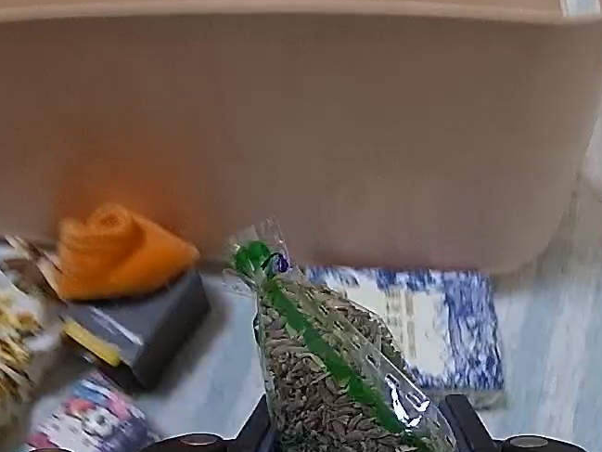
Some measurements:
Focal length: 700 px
Check whether the width of the orange cloth is under 47 millimetres.
Options: Yes | No
Yes

